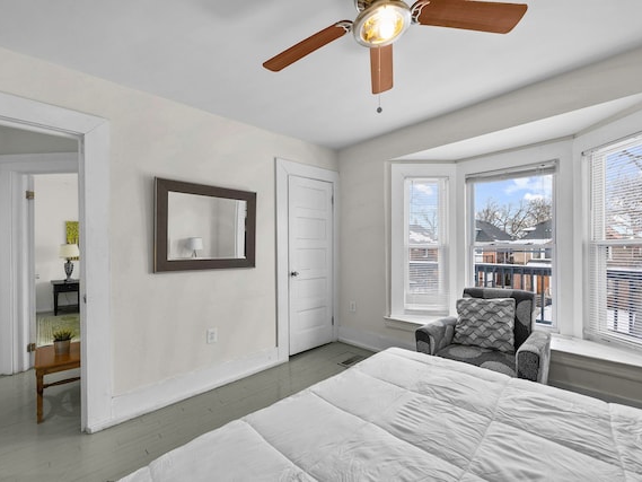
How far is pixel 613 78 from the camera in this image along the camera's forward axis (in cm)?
216

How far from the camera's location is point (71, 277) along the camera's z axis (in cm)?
618

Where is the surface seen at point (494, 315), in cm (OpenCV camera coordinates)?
(147, 63, 266)

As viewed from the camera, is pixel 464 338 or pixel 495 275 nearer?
pixel 464 338

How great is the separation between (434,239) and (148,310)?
3.01 meters

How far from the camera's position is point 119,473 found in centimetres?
181

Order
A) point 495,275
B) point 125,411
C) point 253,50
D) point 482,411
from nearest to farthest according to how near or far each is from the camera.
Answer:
point 482,411 < point 253,50 < point 125,411 < point 495,275

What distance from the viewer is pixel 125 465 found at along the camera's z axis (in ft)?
6.17

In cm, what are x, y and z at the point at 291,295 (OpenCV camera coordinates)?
(-34, 63, 365)

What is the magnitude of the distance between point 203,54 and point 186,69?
25cm

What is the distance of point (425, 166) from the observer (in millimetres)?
3642

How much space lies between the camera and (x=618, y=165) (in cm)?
251

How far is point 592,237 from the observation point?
2.73m

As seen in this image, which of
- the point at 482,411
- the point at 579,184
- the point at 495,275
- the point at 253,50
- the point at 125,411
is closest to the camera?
the point at 482,411

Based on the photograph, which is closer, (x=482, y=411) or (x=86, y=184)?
(x=482, y=411)

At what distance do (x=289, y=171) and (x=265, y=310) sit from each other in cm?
159

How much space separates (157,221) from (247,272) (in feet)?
3.31

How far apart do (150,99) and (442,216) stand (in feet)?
10.3

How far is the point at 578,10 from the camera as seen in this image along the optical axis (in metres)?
1.69

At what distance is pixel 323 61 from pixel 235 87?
0.77 meters

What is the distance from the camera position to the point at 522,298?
2719 millimetres

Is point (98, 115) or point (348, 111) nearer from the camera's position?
point (98, 115)

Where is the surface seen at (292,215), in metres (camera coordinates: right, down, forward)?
(-0.33, -0.30, 3.65)
